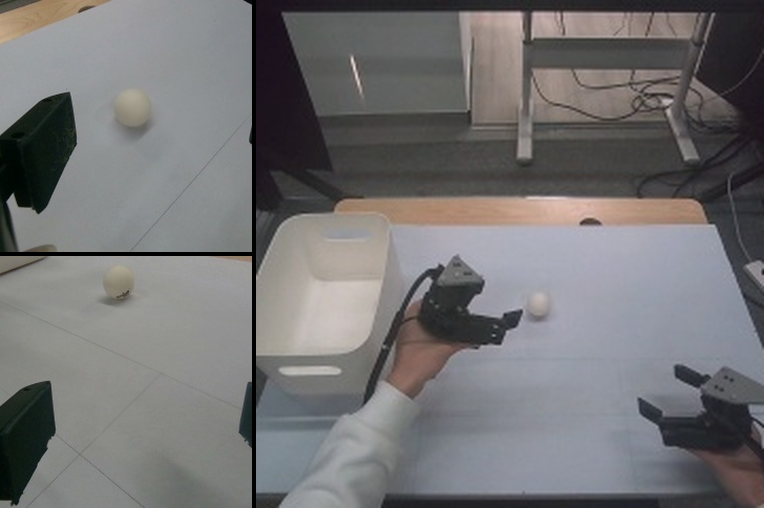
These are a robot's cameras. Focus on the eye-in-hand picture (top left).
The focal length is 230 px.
Q1. Determine whether the ball at pixel (132, 107) is narrower than 5 centimeters. (Y/N)
A1. Y

